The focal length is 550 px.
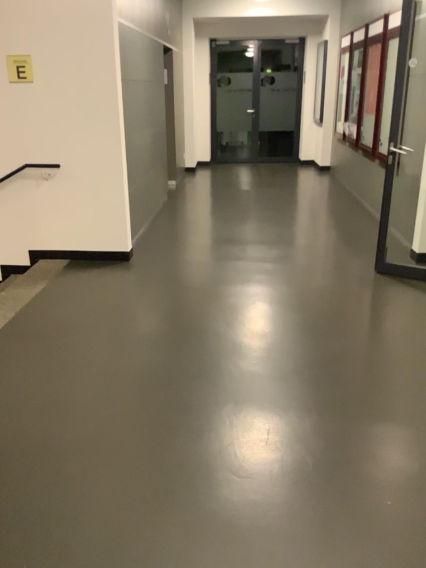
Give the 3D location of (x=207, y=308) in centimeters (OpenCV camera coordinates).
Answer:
(-4, 17, 398)

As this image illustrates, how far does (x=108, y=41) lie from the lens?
15.0 ft

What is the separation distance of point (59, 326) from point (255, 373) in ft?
4.67

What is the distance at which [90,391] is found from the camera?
288cm

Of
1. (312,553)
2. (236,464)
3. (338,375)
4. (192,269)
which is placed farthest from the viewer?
(192,269)

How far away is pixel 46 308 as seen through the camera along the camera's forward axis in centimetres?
400

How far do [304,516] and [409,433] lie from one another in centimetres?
77

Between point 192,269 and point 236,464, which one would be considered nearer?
point 236,464

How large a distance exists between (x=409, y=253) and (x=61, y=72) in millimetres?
3367

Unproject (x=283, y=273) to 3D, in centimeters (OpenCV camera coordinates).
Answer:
(60, -8, 470)

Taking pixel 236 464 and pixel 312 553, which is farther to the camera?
pixel 236 464

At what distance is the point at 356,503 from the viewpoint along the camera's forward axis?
6.89 feet

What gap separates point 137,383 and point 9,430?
0.70m

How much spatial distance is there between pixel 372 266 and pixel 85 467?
3333 mm

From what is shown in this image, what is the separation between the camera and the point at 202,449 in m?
2.43

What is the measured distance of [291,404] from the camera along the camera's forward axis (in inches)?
109

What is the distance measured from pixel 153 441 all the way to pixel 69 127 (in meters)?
3.35

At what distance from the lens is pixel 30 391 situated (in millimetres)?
2880

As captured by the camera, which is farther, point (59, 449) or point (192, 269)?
point (192, 269)

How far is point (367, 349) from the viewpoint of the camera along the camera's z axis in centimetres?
335

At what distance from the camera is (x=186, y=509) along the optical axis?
6.79 feet

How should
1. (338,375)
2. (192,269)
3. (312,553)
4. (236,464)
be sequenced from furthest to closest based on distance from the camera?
(192,269)
(338,375)
(236,464)
(312,553)

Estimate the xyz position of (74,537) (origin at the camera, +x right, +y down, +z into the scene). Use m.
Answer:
(-0.49, 0.90, 1.93)
